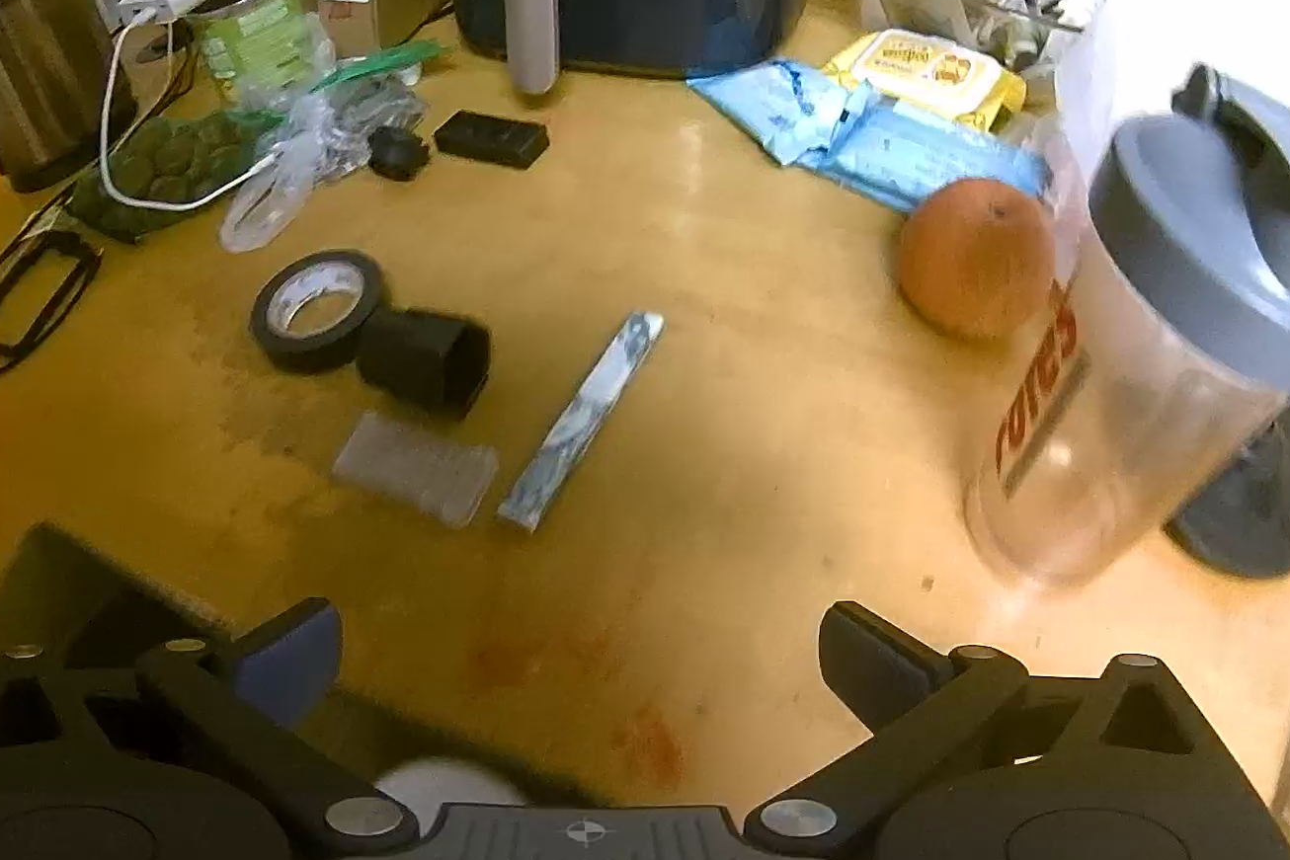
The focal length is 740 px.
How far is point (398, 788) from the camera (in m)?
0.174
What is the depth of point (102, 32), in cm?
49.3
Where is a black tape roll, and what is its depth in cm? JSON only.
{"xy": [316, 310], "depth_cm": 37.6}
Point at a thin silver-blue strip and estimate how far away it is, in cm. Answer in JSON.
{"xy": [586, 422], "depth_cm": 30.8}
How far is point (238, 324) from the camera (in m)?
0.376
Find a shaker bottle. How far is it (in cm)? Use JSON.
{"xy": [1165, 353], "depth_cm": 14.5}
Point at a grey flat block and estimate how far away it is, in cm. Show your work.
Pixel: (414, 468)
Edges: (401, 501), (431, 430)
Span in pixels = √((431 - 401)² + (501 - 430)²) = 77 px
Real span ≈ 3.4 cm
Depth = focal length × real span / span in pixels = 740 × 3.4 / 77 = 32.7 cm
